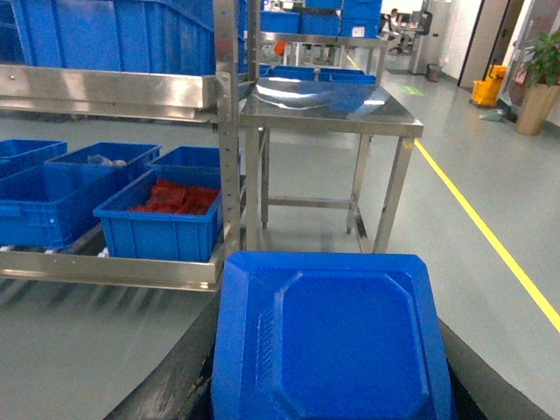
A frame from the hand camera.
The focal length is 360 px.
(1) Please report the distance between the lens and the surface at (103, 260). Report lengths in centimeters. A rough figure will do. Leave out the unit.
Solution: 108
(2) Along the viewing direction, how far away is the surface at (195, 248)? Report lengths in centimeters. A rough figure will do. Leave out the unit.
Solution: 110
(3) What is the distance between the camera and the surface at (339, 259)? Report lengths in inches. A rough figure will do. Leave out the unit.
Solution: 3
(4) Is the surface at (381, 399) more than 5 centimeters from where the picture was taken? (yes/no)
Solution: Yes
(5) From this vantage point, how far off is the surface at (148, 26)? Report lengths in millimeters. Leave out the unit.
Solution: 767
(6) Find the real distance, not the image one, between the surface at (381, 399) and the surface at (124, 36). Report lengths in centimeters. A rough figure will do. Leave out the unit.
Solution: 92
